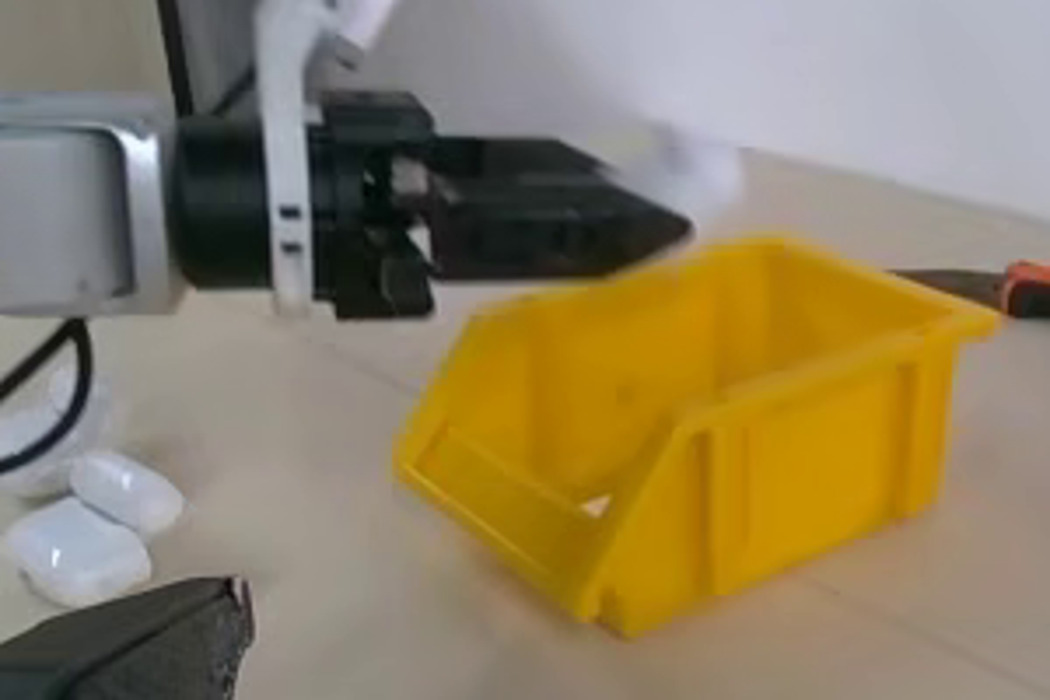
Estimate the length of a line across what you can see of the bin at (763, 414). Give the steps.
Actual size ≈ 19.2 cm
Edges: (434, 506), (960, 359)
Size in pixels = √((960 − 434)² + (506 − 359)²) = 546 px
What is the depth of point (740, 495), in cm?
44.8
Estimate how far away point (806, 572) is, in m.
0.52
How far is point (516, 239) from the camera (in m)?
0.41
